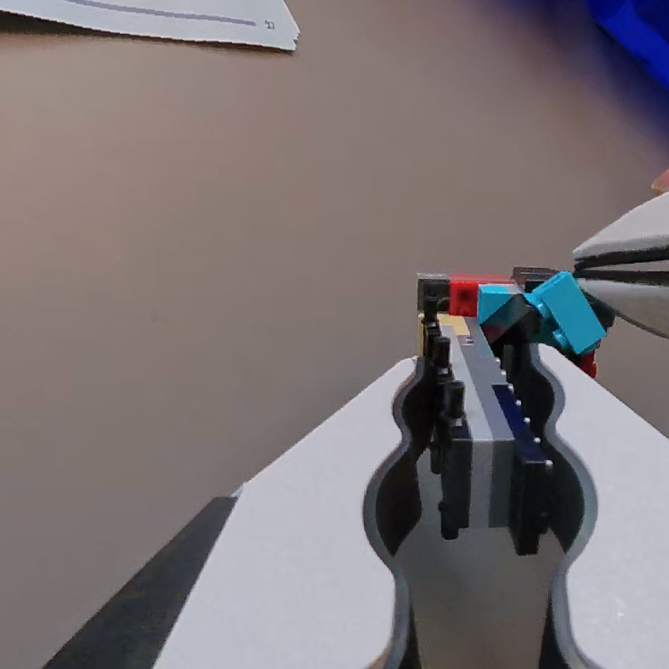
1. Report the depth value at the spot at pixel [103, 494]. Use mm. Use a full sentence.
The z-distance from the camera to the spot at pixel [103, 494] is 142mm.
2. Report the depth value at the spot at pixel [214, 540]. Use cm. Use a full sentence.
The distance from the camera to the spot at pixel [214, 540] is 8.9cm.
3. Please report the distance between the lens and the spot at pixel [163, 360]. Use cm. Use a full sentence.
The spot at pixel [163, 360] appears at a camera distance of 16.1cm.
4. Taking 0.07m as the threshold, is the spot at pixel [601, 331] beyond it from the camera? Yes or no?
yes
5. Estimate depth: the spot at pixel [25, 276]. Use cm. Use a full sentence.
The spot at pixel [25, 276] sits 15.3cm from the camera.
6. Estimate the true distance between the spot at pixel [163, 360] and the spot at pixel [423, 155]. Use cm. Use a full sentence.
From the spot at pixel [163, 360] to the spot at pixel [423, 155] it is 13.0cm.
